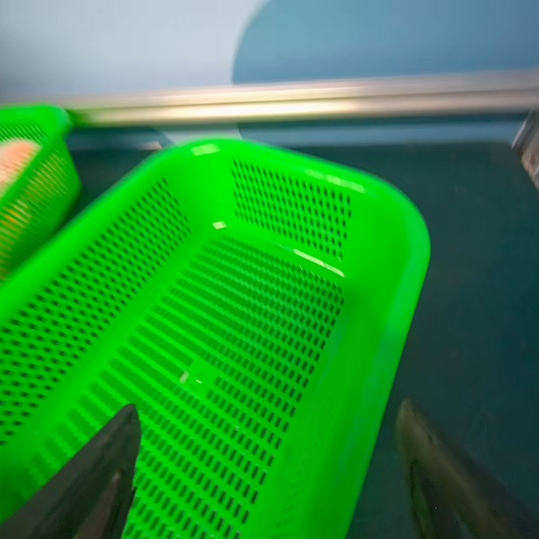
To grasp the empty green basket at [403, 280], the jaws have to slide right.
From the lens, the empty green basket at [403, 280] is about 20.7 cm away.
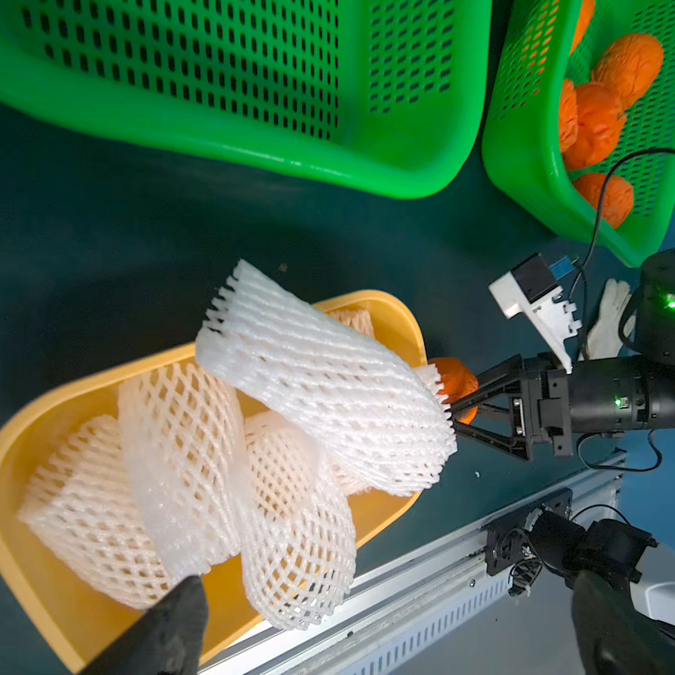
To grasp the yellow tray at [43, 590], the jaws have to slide left.
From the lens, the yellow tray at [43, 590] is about 16.9 cm away.
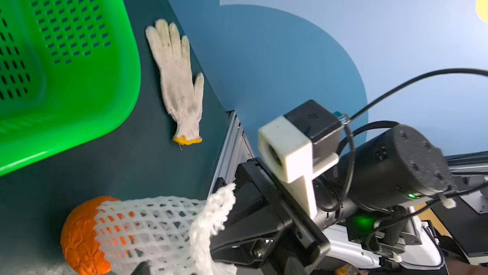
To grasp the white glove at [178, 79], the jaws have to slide left.
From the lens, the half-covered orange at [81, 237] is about 19.5 cm away.
